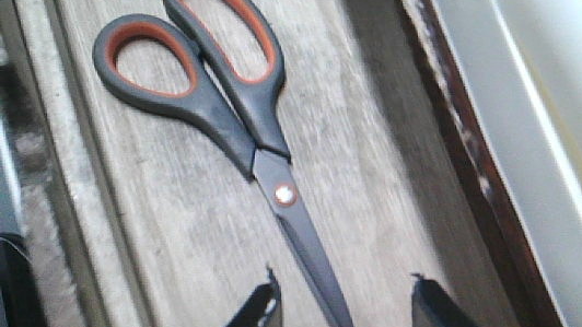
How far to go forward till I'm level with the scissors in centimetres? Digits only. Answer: 14.7
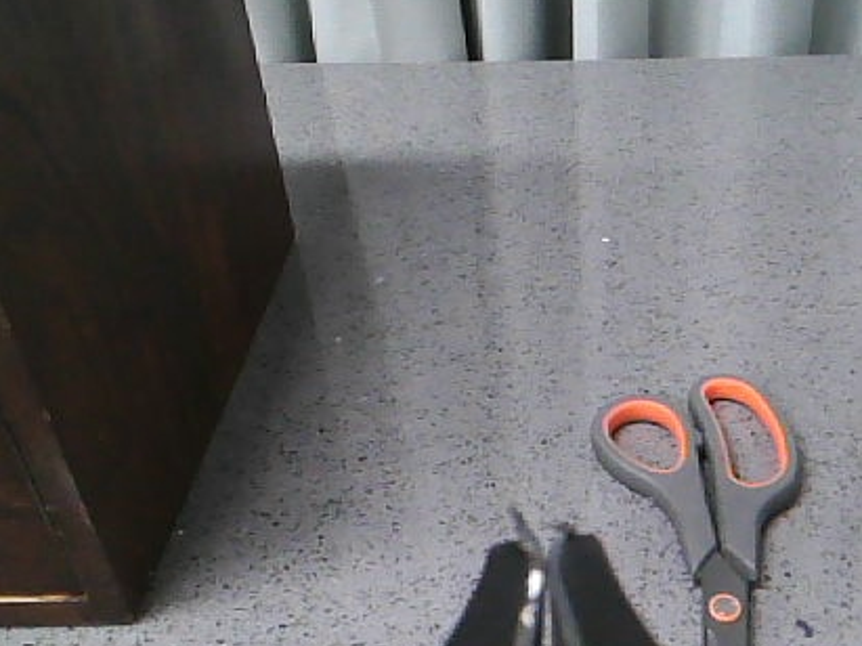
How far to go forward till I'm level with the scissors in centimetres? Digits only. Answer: 22.2
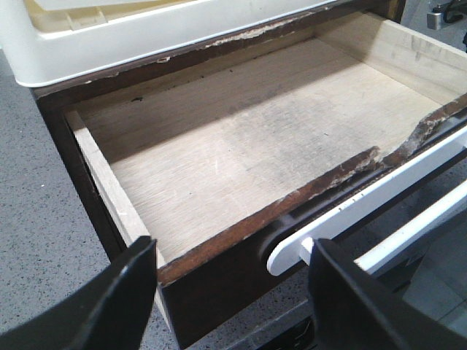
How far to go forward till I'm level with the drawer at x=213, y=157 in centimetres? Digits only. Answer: 19.0
